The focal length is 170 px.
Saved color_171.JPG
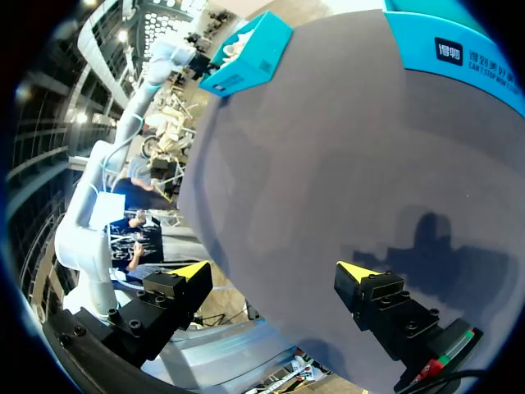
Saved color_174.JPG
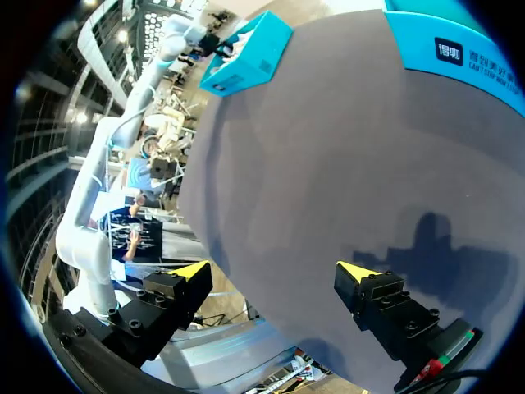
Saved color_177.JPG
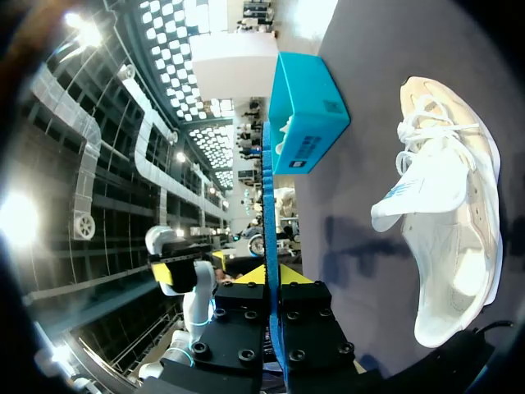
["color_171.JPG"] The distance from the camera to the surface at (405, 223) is 0.204 meters.
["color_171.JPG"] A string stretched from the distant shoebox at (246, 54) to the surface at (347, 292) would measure 0.582 meters.
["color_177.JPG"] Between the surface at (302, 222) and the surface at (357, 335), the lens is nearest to the surface at (357, 335).
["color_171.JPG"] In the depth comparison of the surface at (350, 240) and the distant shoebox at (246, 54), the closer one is the surface at (350, 240).
